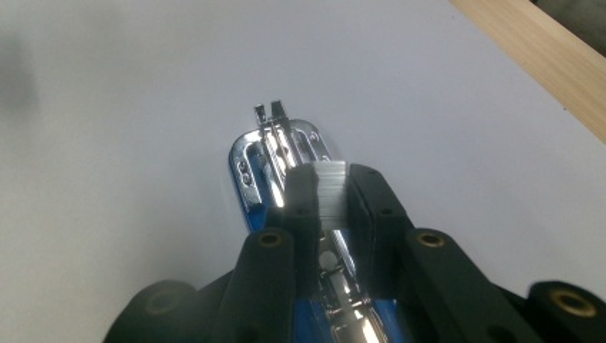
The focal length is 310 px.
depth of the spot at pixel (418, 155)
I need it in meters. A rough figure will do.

0.19

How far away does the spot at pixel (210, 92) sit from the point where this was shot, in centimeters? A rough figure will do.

22

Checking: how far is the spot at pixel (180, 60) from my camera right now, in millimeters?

233

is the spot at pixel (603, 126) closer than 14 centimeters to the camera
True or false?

False

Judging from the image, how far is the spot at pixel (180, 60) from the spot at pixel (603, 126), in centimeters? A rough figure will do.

32

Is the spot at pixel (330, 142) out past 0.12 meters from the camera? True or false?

True

